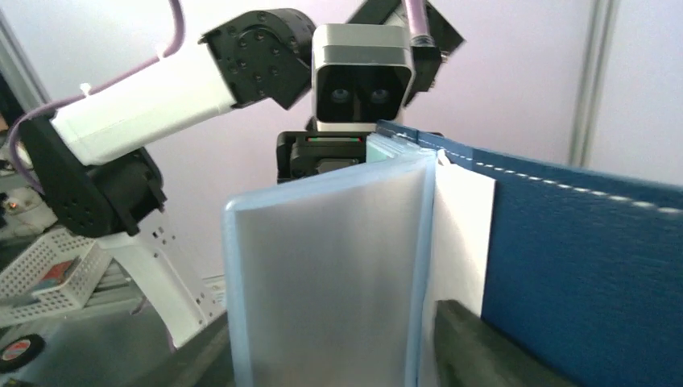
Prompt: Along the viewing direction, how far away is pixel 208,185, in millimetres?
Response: About 707 millimetres.

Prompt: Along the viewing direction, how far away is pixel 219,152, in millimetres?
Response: About 677 millimetres.

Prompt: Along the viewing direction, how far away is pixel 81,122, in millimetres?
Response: About 306 millimetres.

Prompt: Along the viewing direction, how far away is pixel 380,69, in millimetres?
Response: About 138 millimetres.

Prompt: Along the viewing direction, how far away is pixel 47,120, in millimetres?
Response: About 307 millimetres.

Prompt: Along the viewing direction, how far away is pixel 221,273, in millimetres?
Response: About 814 millimetres.

